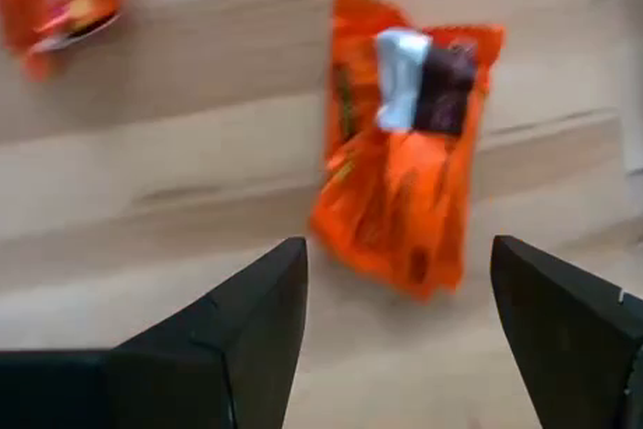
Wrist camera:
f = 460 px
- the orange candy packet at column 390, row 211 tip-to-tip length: 7.1 centimeters
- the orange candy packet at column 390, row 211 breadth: 4.4 centimeters
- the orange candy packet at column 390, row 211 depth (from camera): 12.9 centimeters
